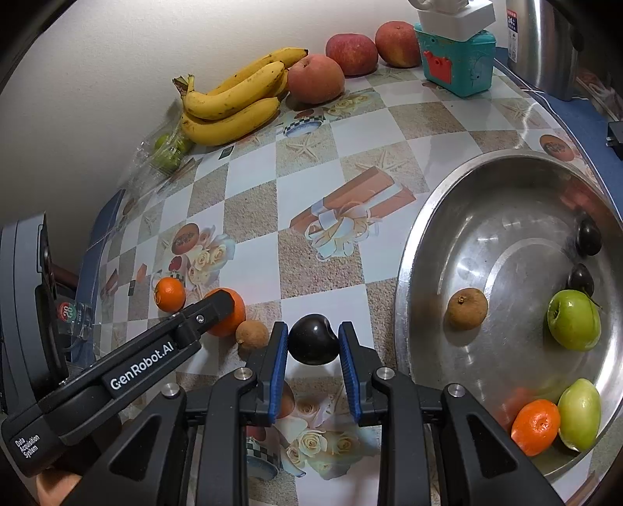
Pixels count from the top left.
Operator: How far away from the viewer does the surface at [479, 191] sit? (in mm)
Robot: It's about 132 mm away.
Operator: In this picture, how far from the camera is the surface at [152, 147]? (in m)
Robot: 0.384 m or so.
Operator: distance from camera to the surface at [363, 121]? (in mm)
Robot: That's 213 mm.
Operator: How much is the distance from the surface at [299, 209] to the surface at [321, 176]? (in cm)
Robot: They're about 3.9 cm apart.
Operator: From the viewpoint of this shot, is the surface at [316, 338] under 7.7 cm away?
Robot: no
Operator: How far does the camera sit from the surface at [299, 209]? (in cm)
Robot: About 20.6 cm.
